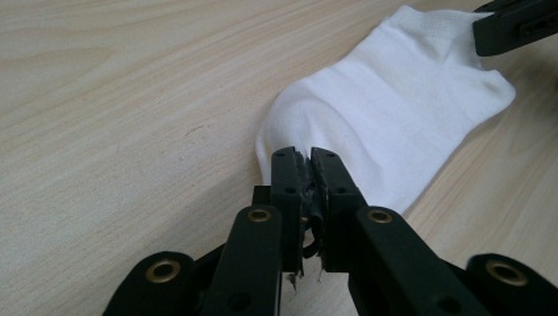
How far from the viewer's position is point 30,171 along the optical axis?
0.107m

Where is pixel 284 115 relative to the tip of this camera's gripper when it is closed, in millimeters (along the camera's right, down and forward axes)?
(-7, -25, 5)

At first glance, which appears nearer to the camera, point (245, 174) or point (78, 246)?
point (78, 246)

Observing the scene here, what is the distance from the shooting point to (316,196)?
3.36 inches

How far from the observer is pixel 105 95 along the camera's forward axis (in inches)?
5.05

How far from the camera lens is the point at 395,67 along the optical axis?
170mm

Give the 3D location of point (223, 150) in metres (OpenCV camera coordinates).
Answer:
(-0.026, -0.003, 0.130)

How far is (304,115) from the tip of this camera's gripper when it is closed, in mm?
26

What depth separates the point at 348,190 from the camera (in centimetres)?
7.7

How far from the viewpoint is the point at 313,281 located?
0.113m

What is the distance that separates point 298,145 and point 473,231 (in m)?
0.107

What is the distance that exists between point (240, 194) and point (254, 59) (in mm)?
80

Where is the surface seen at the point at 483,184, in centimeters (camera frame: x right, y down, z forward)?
(11.6, 1.5, 16.1)

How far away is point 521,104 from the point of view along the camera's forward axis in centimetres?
20.6

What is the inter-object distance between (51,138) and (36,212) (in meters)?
0.030

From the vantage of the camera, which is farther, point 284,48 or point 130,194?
point 284,48

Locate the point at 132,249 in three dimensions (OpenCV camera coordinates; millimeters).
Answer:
(-54, 33, 103)

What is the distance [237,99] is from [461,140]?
0.130 meters

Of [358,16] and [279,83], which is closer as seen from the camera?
[279,83]

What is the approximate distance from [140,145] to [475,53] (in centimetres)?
20.2

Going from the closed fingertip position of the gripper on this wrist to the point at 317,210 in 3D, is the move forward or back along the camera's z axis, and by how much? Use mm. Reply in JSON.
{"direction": "back", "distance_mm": 32}

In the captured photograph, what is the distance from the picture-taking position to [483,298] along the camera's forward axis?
52 mm

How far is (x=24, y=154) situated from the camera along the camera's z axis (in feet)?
0.356

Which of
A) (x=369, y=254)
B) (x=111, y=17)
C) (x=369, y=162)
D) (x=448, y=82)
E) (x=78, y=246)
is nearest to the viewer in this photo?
(x=369, y=254)

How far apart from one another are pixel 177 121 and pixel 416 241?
0.359ft

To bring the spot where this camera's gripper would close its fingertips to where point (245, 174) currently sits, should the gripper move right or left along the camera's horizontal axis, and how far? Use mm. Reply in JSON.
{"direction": "left", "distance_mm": 25}

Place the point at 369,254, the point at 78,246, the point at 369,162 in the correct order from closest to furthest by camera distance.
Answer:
the point at 369,254 → the point at 78,246 → the point at 369,162
